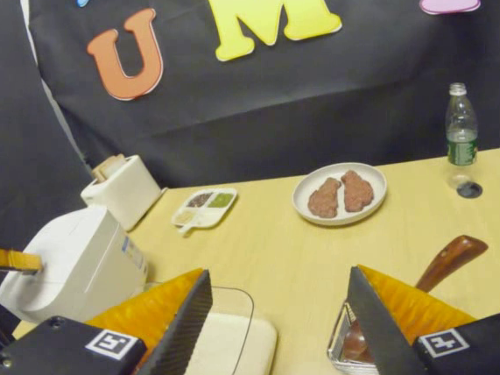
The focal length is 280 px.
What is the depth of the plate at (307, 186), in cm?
59.3
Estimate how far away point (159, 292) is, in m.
0.111
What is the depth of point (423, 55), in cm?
58.8
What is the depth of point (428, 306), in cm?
9.2
